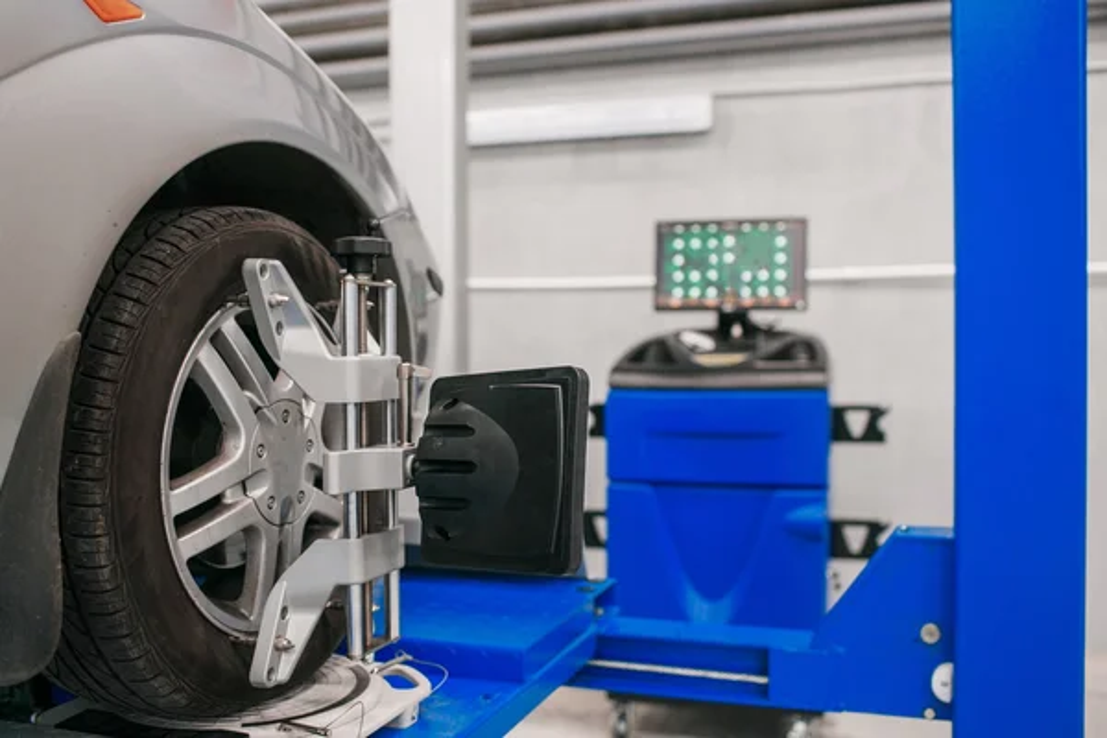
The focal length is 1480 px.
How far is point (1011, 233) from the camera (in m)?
2.32
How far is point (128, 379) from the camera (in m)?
1.99
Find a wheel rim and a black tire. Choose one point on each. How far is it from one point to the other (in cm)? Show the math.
Wheel rim: pixel (238, 473), depth ≈ 210.8 cm
Black tire: pixel (122, 469), depth ≈ 197.9 cm
Gap in the image plane ≈ 12.9 cm
Depth gap = 210.8 - 197.9 = 12.9 cm
Straight-line distance = √(gap in the image plane² + depth gap²) = √(12.9² + 12.9²) = 18.2 cm
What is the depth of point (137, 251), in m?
2.05
